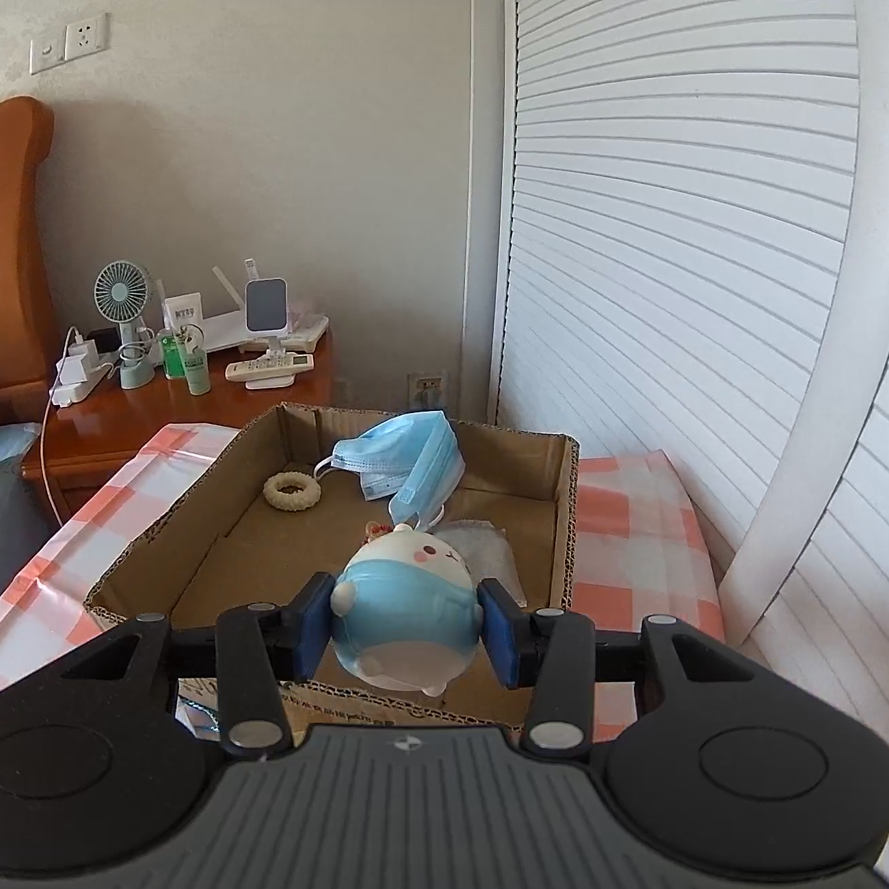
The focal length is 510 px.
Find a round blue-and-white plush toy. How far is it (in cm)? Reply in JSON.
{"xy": [407, 608], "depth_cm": 12.2}
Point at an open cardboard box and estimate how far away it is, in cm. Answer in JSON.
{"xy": [165, 547], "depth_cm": 30.6}
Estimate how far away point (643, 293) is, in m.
0.484
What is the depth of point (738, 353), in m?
0.352
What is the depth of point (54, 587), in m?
0.340
